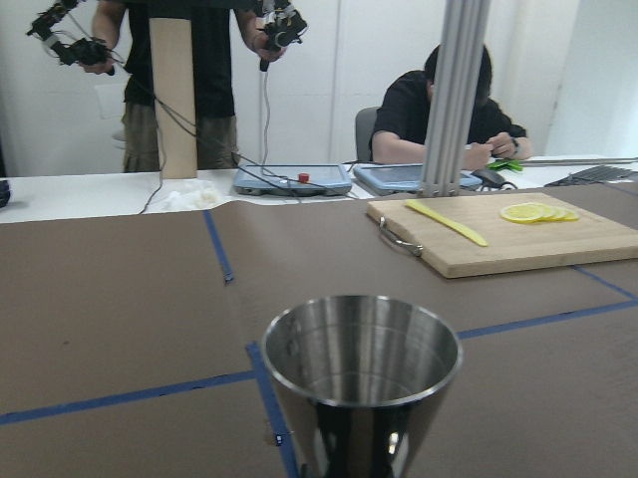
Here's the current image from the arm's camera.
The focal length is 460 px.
### I want to know how far point (312, 72) is from the camera. Answer in cm. Round it. Reply in plain English.
That's 257 cm.

### Estimate the distance from the camera to point (443, 268). Answer in cm. Round it. Reply in plain English.
52 cm.

### At what distance from the camera does point (171, 126) appear, in cm? Round it. Reply in plain English.
I'd say 120 cm.

### Guess how far point (185, 352) is from the lens. Answer in cm. Round it. Reply in plain English.
It's 37 cm away.

